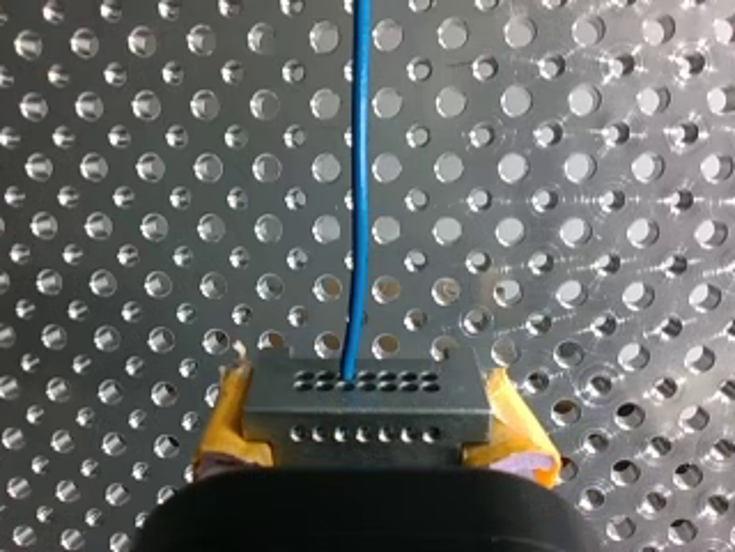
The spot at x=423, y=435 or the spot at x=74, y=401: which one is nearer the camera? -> The spot at x=423, y=435 is nearer.
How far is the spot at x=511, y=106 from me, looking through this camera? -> It's roughly 21.8 centimeters from the lens.
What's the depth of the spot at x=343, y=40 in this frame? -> 21.9 centimeters.
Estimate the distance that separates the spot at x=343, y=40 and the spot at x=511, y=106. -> That's roughly 5.6 centimeters.
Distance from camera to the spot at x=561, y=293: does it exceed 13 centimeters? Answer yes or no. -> Yes.
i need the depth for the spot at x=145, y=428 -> Roughly 25.1 centimeters from the viewpoint.
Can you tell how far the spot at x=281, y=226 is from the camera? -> Estimated at 23.3 centimeters.
